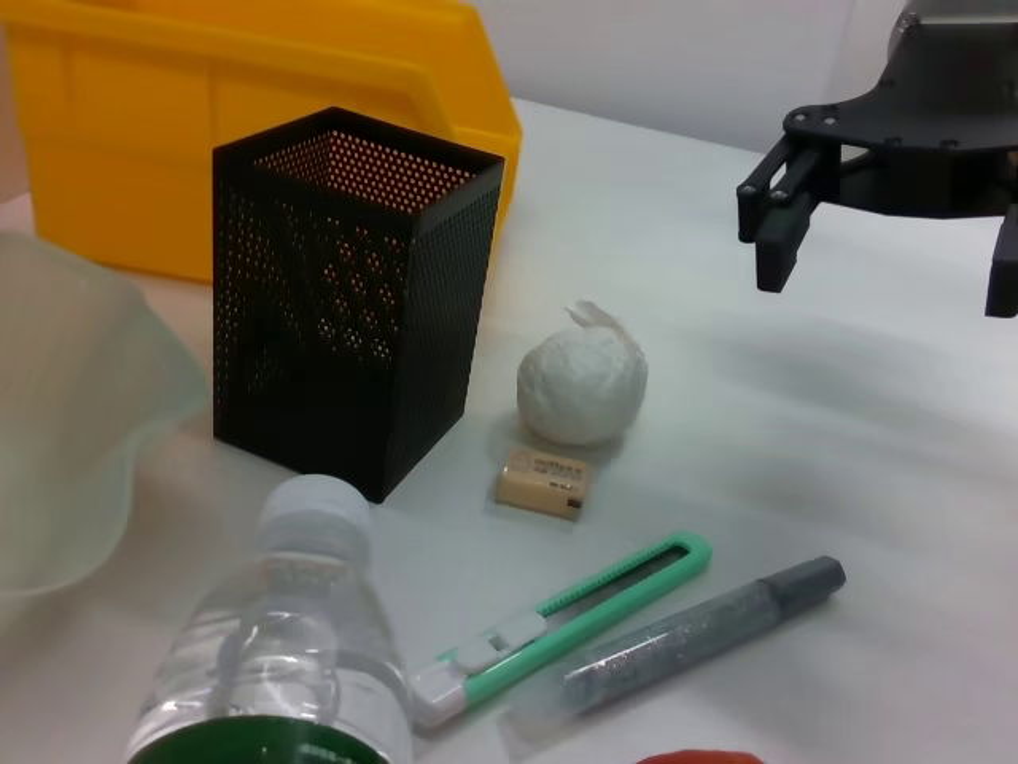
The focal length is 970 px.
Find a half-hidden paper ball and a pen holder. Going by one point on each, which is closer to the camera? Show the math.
Half-hidden paper ball: pixel (581, 382), depth ≈ 36.5 cm
Pen holder: pixel (355, 222), depth ≈ 29.4 cm
Comparison: 29.4 < 36.5
Answer: pen holder
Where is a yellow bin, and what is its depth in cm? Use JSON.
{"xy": [129, 86], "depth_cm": 40.7}
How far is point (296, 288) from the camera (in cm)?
31.4
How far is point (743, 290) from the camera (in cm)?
55.2
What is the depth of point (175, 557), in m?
0.31
